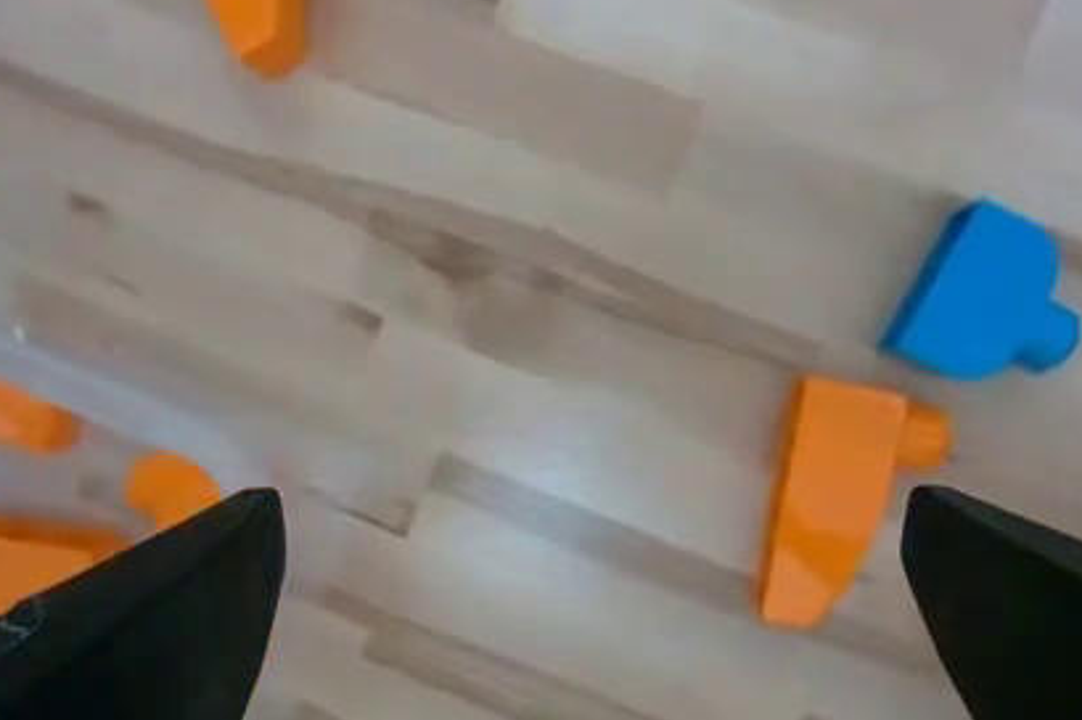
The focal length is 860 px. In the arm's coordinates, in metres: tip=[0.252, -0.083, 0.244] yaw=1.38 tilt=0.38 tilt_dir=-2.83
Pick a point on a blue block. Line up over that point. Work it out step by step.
Blue block: pixel (980, 324)
Where the gripper would land: (675, 413)
Offset right in the image: about 0.112 m
Offset up in the image: about 0.036 m
Image right, in the arm's axes = (cos(yaw), sin(yaw)) = (cos(1.38), sin(1.38)) = (0.190, 0.982)
Image up, in the arm's axes = (-sin(yaw), cos(yaw)) = (-0.982, 0.190)
Move = offset right * image right + offset up * image up = 0.112 * (0.190, 0.982) + 0.036 * (-0.982, 0.190) = (-0.014, 0.117) m
New position = tip + move = (0.252, -0.083) + (-0.014, 0.117) = (0.238, 0.034) m
Length of the move = sqrt((-0.014)^2 + 0.117^2) = 0.118 m
Lined up before moving (within 0.02 m)? 0.118 >= 0.02, so no
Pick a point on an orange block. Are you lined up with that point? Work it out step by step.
Orange block: pixel (858, 432)
Where the gripper would land: (675, 413)
Offset right in the image: about 0.069 m
Offset up in the image: about -0.004 m
Image right, in the arm's axes = (cos(yaw), sin(yaw)) = (cos(1.38), sin(1.38)) = (0.190, 0.982)
Image up, in the arm's axes = (-sin(yaw), cos(yaw)) = (-0.982, 0.190)
Move = offset right * image right + offset up * image up = 0.069 * (0.190, 0.982) + (-0.004) * (-0.982, 0.190) = (0.017, 0.067) m
New position = tip + move = (0.252, -0.083) + (0.017, 0.067) = (0.269, -0.016) m
Length of the move = sqrt(0.017^2 + 0.067^2) = 0.069 m
Lined up (within 0.02 m)? 0.069 >= 0.02, so no
